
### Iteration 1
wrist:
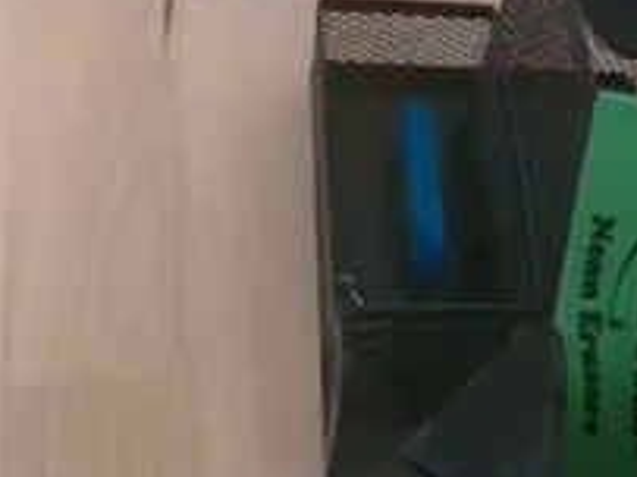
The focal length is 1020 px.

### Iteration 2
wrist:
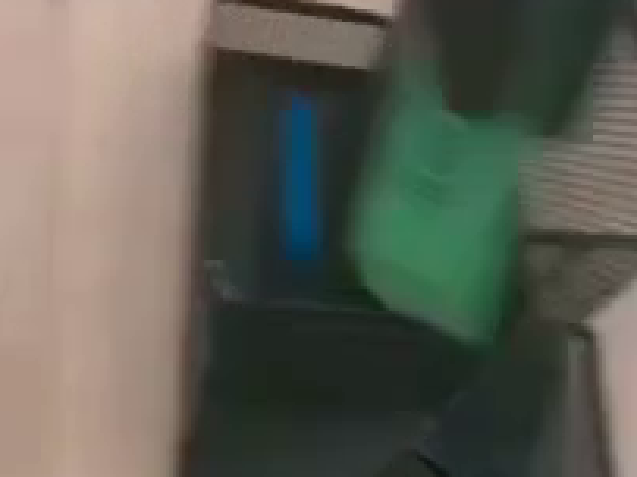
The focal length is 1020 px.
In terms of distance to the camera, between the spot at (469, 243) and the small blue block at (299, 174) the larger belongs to the small blue block at (299, 174).

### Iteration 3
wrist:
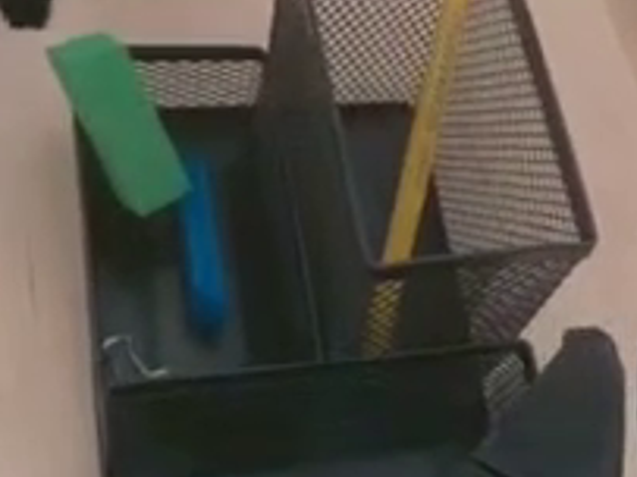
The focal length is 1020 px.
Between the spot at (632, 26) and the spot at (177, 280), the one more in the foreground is the spot at (177, 280).

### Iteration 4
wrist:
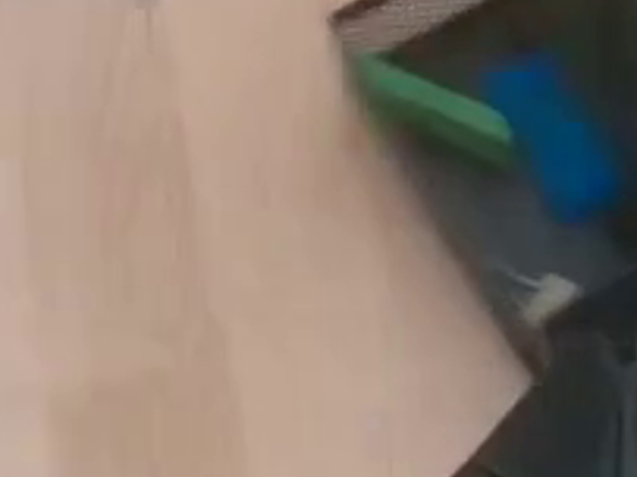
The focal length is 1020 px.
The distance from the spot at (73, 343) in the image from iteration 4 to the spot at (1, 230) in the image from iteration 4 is 4.1 cm.
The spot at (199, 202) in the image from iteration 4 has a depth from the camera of 29.8 cm.
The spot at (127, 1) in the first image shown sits 33.0 cm from the camera.
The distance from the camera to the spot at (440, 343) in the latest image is 27.1 cm.
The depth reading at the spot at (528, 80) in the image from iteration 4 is 28.1 cm.
